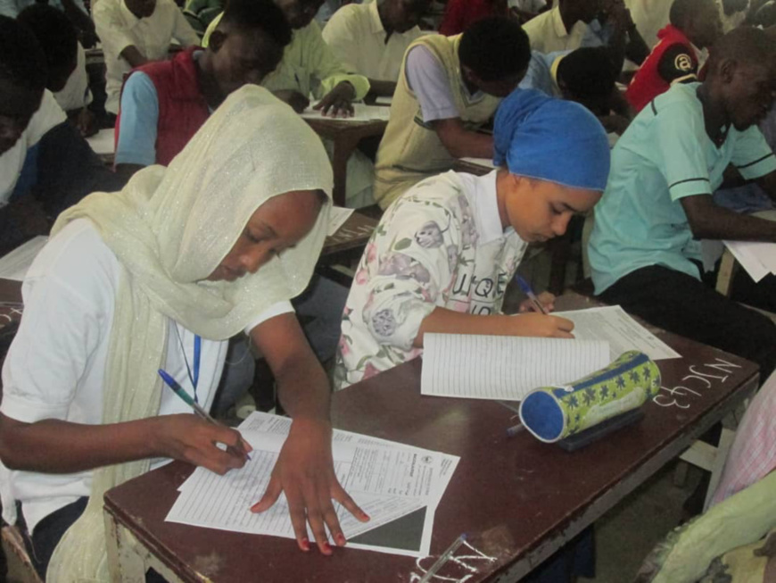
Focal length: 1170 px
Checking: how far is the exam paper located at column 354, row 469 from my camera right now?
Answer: 1.31 metres
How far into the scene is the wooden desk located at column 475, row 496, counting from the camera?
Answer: 1.28 metres
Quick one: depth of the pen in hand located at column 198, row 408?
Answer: 1.35 metres
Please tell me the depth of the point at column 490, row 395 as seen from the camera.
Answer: 1.47 metres
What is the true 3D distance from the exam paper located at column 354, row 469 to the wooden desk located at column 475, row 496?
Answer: 0.14 metres
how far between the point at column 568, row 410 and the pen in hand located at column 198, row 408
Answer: 0.43 metres
